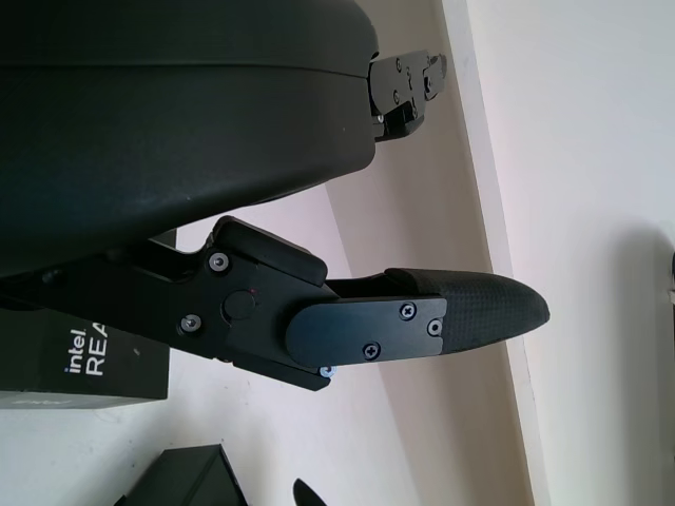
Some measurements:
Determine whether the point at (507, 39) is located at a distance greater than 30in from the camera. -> No
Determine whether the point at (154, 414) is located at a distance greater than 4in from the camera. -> Yes
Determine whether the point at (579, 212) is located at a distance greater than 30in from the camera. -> No
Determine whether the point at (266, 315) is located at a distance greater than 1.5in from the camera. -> Yes
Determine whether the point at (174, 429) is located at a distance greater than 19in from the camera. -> No
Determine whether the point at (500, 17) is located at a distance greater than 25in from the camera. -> No
